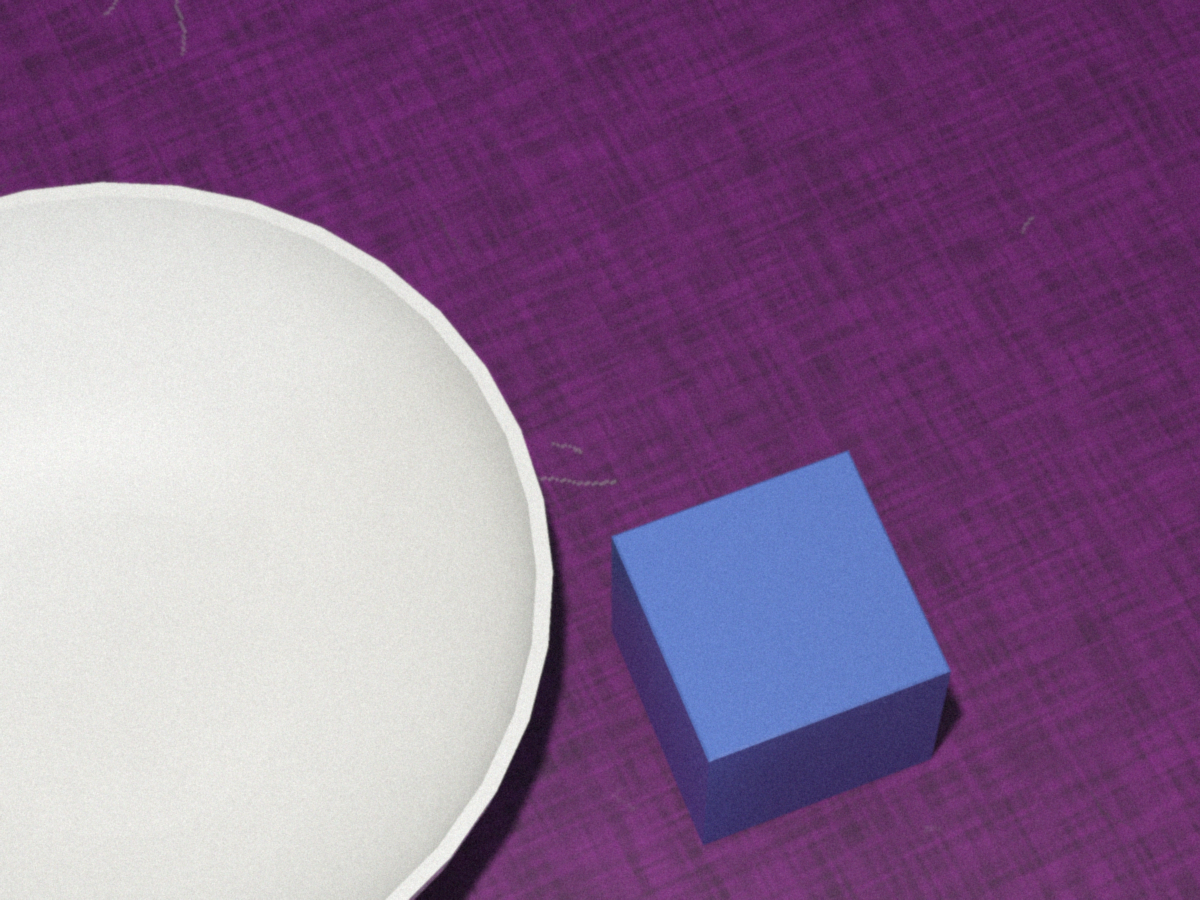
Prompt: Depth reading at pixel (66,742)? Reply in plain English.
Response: In this image, the depth of pixel (66,742) is roughly 74.2 centimetres.

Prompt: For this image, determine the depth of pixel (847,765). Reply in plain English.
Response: Pixel (847,765) lies at roughly 72.7 centimetres from the camera.

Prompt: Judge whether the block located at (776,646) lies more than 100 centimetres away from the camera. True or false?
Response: false

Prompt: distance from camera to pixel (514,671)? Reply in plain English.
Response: Pixel (514,671) lies at roughly 71.5 centimetres from the camera.

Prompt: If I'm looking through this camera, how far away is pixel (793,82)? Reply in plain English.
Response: The estimated depth of pixel (793,82) from the camera is 80.9 centimetres.

